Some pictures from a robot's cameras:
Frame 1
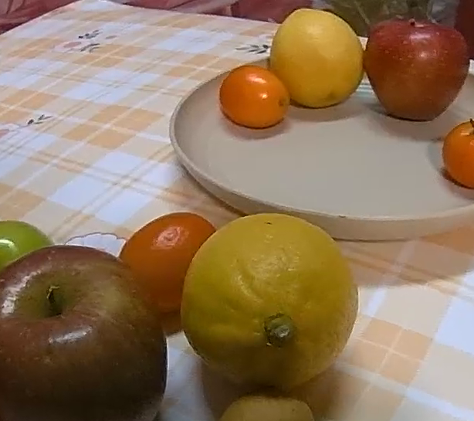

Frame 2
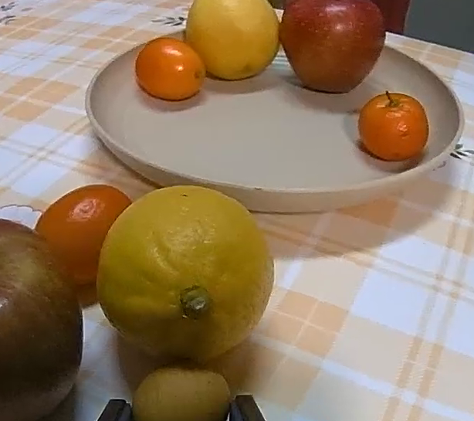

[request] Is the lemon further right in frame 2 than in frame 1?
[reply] No
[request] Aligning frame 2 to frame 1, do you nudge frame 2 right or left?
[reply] Right
